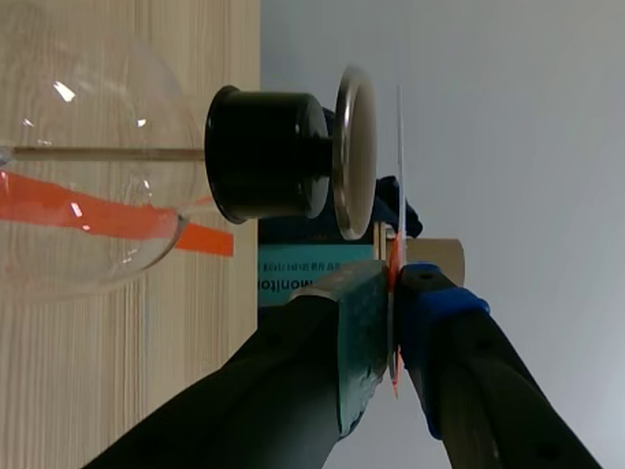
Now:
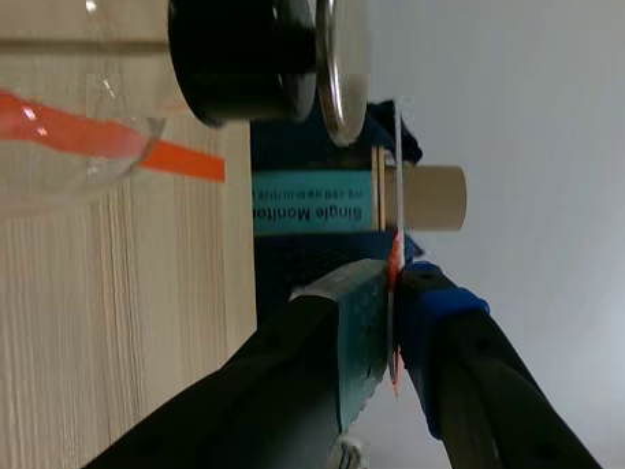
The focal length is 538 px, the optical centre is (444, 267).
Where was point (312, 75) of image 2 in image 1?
[326, 178]
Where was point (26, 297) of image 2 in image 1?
[42, 370]
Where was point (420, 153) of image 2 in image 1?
[420, 227]
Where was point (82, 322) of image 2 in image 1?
[92, 394]
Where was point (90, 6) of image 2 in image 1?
[142, 122]
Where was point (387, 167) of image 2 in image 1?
[388, 240]
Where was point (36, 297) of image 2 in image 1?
[51, 370]
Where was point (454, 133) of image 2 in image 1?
[453, 205]
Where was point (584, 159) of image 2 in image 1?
[579, 230]
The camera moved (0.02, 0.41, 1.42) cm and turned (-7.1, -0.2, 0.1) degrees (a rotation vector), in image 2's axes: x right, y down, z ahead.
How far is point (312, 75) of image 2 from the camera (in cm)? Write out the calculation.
Same point in image 1: (326, 178)
Lens distortion: small
Without the rotation = (326, 178) rotated by (7.1, 0.2, -0.1) degrees = (324, 108)
Parallax in y = 108 − 75 = 33 px
Pixels from centre = 108 − 267 = -159 px
Depth = (focal length × move down − pixels from centre × move ahead) ÷ parallax = (538 × 0.41 − (-159) × 1.42) ÷ 33 = (220.58 − (-225.78)) ÷ 33 = 446.36 ÷ 33 = 13.5 cm
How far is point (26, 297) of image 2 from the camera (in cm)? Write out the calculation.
Same point in image 1: (42, 370)
Lens distortion: too large to triangulate
Estimated depth ≈ 22.5 cm
